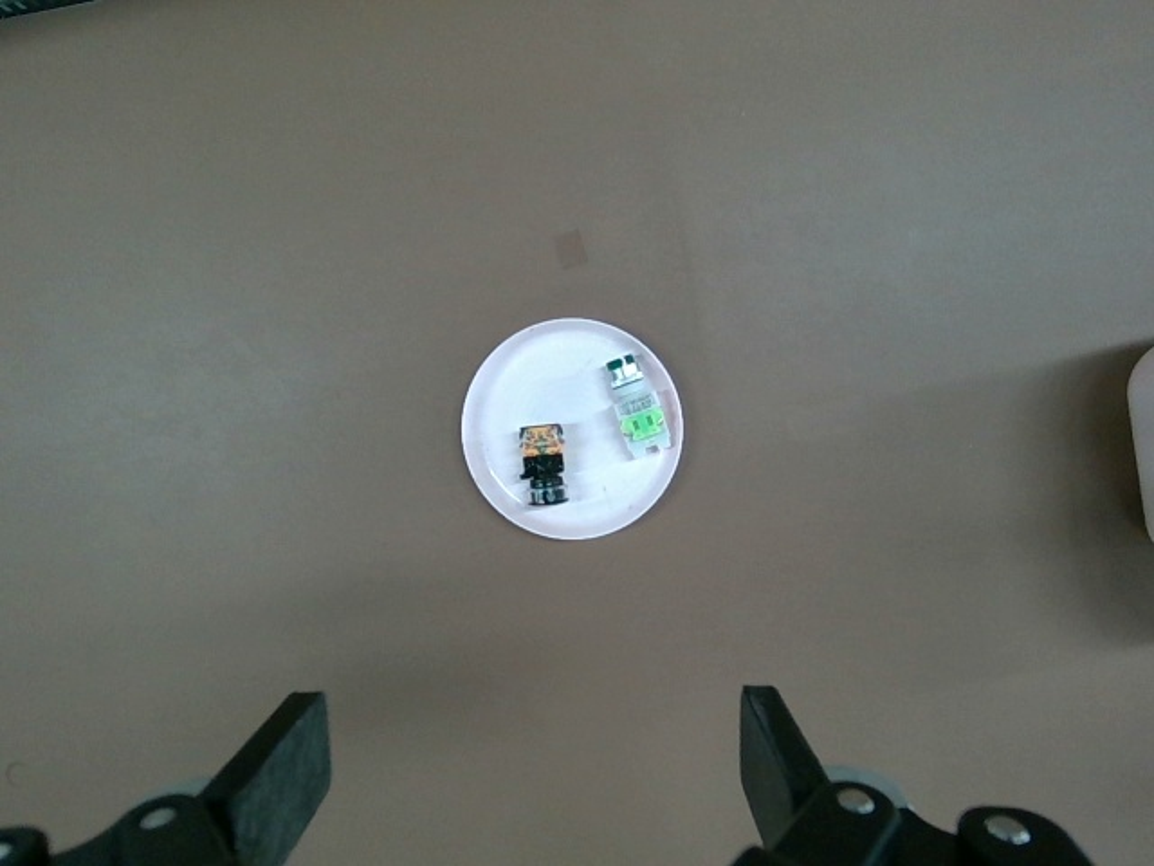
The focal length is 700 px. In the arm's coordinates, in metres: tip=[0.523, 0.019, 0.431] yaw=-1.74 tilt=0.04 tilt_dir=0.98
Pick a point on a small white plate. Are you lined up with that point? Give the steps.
Small white plate: at (547, 377)
Where the gripper would land: (590, 477)
Gap right in the picture ≈ -0.034 m
Gap up in the picture ≈ 0.086 m
Picture right, in the arm's axes = (cos(yaw), sin(yaw)) = (cos(-1.74), sin(-1.74)) = (-0.168, -0.986)
Picture up, in the arm's axes = (-sin(yaw), cos(yaw)) = (0.986, -0.168)
Move = gap right × picture right + gap up × picture up = -0.034 × (-0.168, -0.986) + 0.086 × (0.986, -0.168) = (0.091, 0.019) m
New position = tip + move = (0.523, 0.019) + (0.091, 0.019) = (0.614, 0.038) m
Distance to move = √(0.091² + 0.019²) = 0.093 m
Lined up (within 0.02 m)? 0.093 ≥ 0.02, so no
